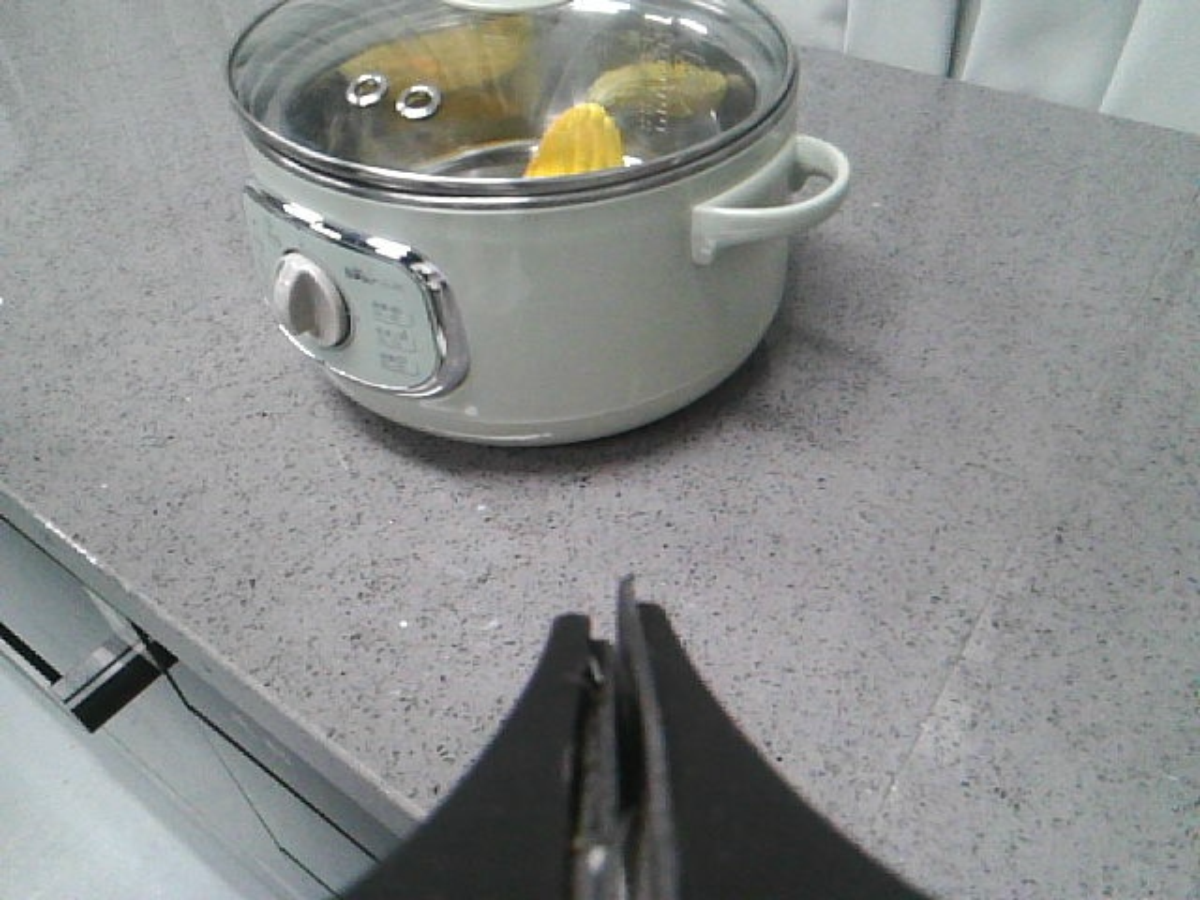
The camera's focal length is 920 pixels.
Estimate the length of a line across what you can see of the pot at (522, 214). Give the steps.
Physical size ≈ 22.6 cm
Opposite edges: (248, 222), (818, 222)
Size in the image = 818 − 248 = 570 px
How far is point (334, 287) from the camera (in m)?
0.353
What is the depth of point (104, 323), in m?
0.501
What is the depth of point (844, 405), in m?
0.436
